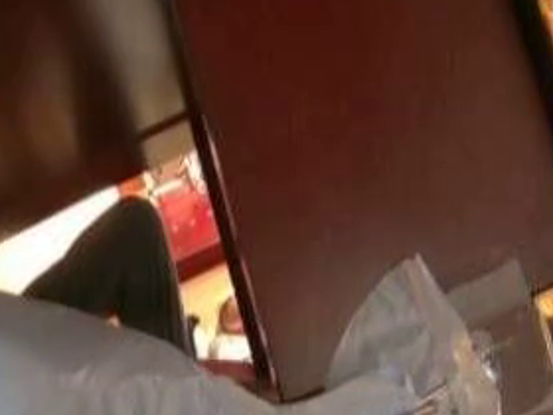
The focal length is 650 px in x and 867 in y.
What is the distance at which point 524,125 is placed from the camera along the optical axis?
0.272 metres

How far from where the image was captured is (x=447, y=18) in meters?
0.275

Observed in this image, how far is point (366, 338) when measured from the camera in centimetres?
25.4

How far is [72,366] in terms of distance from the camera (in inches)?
8.61

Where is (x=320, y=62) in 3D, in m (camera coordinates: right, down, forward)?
(0.016, -0.043, 0.270)

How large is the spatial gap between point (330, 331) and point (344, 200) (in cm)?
3.9

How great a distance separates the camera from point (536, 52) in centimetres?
27.4

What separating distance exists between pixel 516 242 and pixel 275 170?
9.5 cm

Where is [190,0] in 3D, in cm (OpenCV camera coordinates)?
(-3.6, -6.4, 26.9)

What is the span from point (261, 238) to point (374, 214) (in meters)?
0.045

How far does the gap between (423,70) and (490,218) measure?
0.051 metres

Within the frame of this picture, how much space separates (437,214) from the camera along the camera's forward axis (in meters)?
0.266

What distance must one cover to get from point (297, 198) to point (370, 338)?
5.0 cm

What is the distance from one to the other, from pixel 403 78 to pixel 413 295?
0.214ft

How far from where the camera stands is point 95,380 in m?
0.219

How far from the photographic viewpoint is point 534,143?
0.272 meters

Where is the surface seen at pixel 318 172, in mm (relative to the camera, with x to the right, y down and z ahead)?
(16, -10, 265)

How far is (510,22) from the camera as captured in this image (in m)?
0.277
